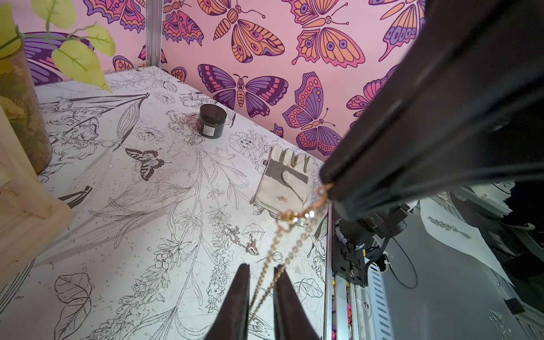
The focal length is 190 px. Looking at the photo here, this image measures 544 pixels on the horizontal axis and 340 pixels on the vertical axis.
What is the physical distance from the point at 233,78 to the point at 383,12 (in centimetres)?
44.4

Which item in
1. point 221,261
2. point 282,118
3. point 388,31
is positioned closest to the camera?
point 221,261

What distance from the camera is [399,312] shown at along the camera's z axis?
362mm

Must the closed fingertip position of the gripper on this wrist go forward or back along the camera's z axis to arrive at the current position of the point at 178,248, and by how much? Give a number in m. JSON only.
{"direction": "forward", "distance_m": 0.201}

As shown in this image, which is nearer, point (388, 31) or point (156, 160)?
point (156, 160)

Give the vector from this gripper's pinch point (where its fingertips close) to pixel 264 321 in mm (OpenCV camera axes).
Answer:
(3, 156, 177)

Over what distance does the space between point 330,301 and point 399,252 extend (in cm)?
27.2

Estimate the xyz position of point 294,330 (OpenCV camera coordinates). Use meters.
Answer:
(0.010, 0.049, 0.061)

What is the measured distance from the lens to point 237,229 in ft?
1.174

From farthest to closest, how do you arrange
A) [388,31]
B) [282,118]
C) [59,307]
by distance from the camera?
1. [282,118]
2. [388,31]
3. [59,307]

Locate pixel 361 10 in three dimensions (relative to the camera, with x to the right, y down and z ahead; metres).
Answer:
(0.244, -0.363, 0.471)

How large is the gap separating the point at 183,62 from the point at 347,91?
569mm

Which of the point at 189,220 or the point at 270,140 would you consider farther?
the point at 270,140

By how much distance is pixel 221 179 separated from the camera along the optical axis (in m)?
0.428

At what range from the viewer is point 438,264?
499mm

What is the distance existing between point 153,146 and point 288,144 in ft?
1.316

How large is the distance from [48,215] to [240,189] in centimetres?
29.2

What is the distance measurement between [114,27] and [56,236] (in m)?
0.564

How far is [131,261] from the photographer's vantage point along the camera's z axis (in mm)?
262

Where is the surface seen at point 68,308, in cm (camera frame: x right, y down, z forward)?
(-21.5, 14.8, 21.0)

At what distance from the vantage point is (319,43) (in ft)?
1.745

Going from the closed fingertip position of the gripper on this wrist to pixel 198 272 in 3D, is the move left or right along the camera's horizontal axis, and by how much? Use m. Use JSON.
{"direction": "left", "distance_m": 0.096}

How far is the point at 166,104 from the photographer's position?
1.775 feet

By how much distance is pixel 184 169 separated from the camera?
0.407 metres

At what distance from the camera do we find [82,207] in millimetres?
284

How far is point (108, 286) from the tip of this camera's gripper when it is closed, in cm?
25.3
